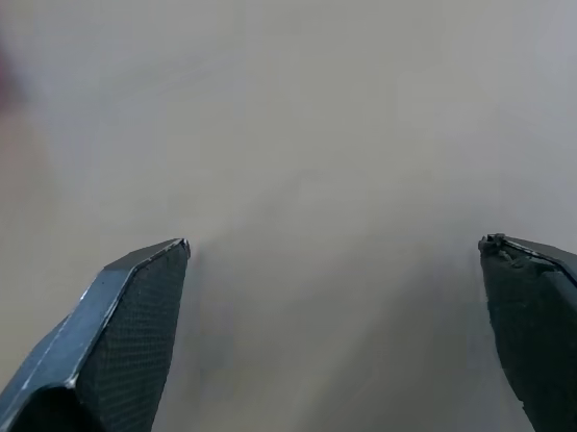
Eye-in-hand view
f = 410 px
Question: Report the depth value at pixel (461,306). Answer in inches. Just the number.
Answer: 3.7

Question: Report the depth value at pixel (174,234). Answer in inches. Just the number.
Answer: 4.5

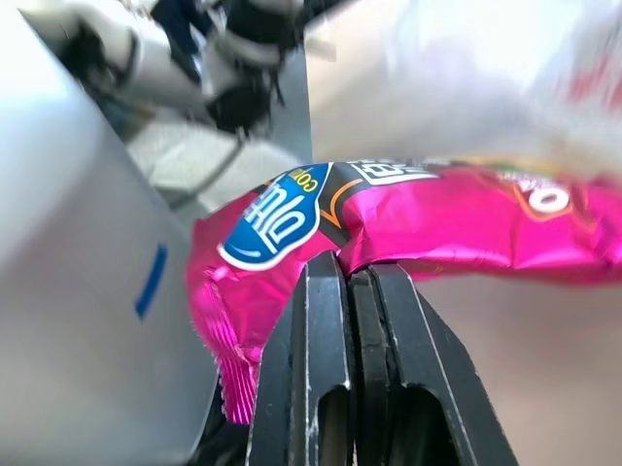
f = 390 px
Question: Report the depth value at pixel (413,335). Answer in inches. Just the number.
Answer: 2.5

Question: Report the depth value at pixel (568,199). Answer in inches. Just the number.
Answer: 4.2

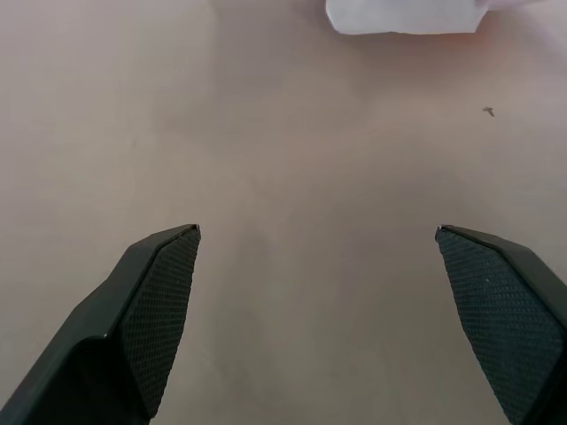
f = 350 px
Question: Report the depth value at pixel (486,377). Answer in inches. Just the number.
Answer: 3.0

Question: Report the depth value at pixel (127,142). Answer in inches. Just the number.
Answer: 6.1

